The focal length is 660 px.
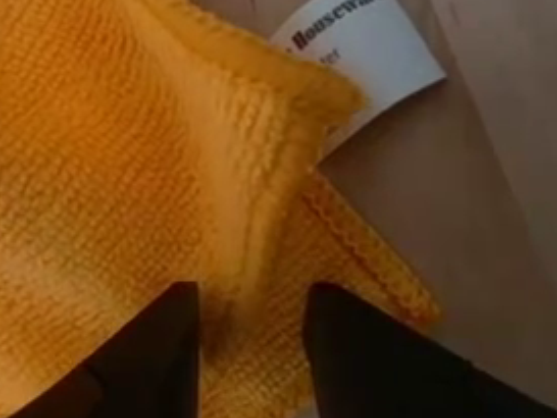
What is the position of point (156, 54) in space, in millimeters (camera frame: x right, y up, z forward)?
(-19, 24, 101)

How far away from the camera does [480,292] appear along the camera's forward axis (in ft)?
0.328

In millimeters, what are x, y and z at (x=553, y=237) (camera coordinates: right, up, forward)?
(38, -4, 96)

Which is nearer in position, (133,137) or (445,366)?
(445,366)

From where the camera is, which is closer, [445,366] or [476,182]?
[445,366]

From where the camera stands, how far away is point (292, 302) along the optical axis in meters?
0.101

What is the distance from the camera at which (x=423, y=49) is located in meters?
0.098

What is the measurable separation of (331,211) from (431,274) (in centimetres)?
1.8

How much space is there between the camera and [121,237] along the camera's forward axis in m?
0.101

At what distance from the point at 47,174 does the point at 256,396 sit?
4.8 cm

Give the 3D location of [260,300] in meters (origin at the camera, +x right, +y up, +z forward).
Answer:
(-0.003, -0.014, 0.099)

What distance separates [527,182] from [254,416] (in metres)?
0.054

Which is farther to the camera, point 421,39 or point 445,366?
point 421,39

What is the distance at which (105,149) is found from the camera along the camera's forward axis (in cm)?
10.2

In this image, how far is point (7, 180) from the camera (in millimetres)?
100

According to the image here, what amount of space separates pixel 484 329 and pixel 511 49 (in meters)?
0.040

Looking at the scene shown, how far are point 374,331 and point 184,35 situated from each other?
4.9cm

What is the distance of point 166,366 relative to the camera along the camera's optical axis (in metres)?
0.074

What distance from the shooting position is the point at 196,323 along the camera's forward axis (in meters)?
0.096

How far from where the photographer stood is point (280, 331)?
10.1 centimetres
